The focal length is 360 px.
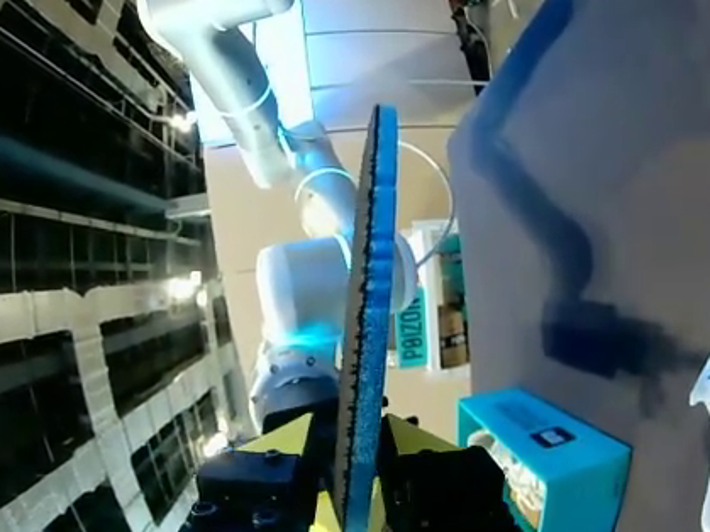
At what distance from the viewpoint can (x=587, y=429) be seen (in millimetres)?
400

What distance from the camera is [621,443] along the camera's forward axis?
0.33 m

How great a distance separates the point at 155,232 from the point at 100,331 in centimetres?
224.3

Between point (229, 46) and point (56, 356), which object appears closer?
point (229, 46)

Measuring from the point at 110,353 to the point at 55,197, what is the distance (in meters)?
2.54

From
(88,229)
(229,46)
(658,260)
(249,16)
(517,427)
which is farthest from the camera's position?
(88,229)

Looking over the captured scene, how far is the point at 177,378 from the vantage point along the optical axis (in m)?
6.12

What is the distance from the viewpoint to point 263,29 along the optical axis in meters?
1.53

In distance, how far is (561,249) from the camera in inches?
19.55

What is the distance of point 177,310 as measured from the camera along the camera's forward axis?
21.272 feet

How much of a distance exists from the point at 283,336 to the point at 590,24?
21.39 inches

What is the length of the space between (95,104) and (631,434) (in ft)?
21.29

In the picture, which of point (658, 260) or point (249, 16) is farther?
point (249, 16)

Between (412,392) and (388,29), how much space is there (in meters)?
2.56

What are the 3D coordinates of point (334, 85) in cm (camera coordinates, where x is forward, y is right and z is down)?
(207.8, -12.6, -115.1)

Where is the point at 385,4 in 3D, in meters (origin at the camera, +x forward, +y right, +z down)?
(2.059, 0.222, -1.877)

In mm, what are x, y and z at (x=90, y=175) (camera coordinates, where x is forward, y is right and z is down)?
(4202, -3968, -1413)

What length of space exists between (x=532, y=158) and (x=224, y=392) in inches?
310.97

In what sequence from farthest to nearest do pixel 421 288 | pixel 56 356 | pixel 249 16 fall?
pixel 56 356 → pixel 421 288 → pixel 249 16

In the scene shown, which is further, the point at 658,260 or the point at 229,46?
the point at 229,46

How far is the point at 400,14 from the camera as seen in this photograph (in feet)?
6.81

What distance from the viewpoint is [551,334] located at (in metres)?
0.54

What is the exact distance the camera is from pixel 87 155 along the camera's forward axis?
13.443 ft
